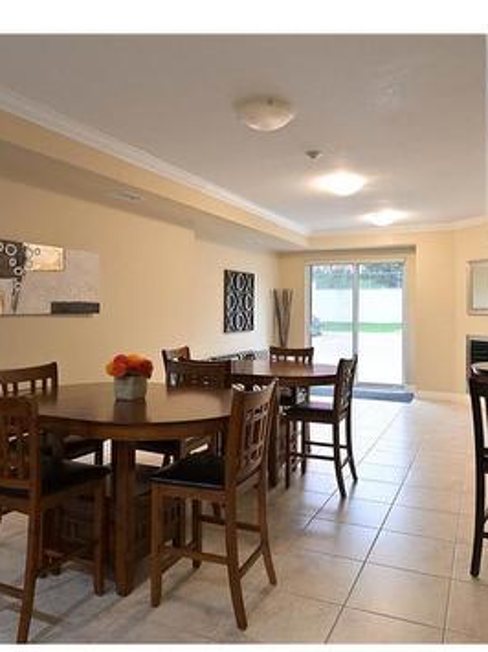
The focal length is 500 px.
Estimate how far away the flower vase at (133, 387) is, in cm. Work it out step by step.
Endpoints: (114, 388), (147, 388)
True size ≈ 16.6 cm
Size in the image = 147 − 114 = 33 px
Distance = focal length × true size / size in the image = 500 × 16.6 / 33 = 251.5 cm
